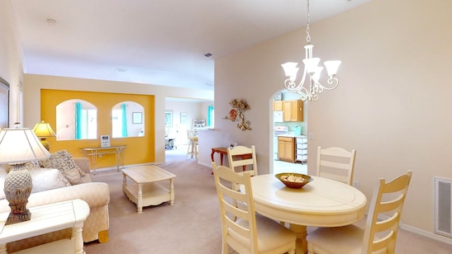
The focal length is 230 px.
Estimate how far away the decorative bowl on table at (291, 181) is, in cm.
205.9
